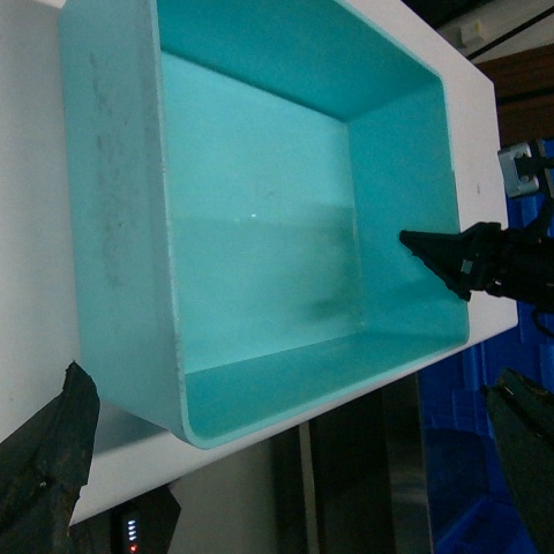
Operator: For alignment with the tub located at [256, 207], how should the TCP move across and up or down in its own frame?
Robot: left 6 millimeters; down 60 millimeters
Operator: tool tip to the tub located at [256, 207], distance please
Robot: 275 millimeters
